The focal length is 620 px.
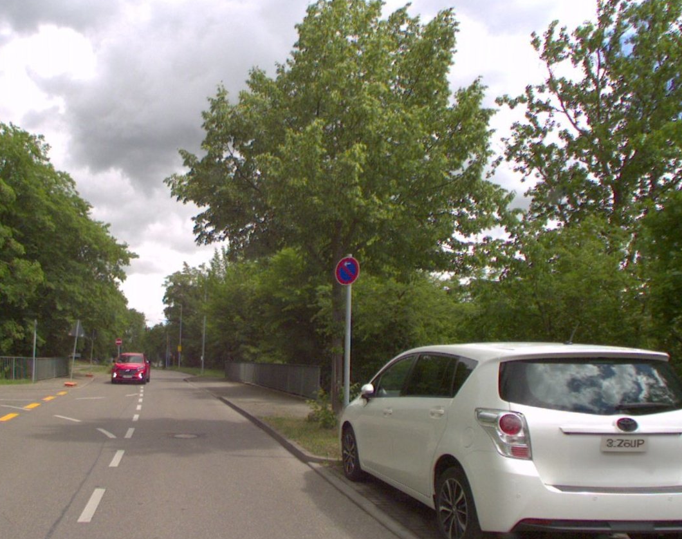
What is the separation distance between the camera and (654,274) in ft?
32.0

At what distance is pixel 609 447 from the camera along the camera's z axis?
15.1 ft

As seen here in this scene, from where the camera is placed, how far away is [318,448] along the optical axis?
9257 millimetres

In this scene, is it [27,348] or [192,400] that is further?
[27,348]

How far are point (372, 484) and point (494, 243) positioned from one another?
7799 millimetres

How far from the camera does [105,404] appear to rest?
17608 millimetres

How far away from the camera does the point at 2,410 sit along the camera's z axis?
566 inches

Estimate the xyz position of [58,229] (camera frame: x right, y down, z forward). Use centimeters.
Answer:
(-1376, -209, 2866)

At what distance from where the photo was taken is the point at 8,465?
754 cm

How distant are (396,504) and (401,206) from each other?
5.95 meters

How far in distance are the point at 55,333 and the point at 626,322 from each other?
29.4 meters

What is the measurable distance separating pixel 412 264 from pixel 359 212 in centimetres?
158

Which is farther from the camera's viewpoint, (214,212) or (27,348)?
(27,348)

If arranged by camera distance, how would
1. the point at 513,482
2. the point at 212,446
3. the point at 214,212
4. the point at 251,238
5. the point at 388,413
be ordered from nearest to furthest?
the point at 513,482
the point at 388,413
the point at 212,446
the point at 214,212
the point at 251,238

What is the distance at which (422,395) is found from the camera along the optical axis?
19.1ft

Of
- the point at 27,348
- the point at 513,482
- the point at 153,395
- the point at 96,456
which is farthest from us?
the point at 27,348

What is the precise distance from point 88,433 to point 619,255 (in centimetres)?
984

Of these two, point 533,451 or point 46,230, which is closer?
point 533,451

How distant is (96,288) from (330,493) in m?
29.0

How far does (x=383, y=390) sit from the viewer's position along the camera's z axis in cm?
699

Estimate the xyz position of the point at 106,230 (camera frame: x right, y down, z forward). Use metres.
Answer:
(-14.20, -2.52, 36.25)

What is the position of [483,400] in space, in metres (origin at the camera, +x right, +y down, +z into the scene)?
(0.97, 0.95, 4.80)

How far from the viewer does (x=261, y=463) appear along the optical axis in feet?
28.1
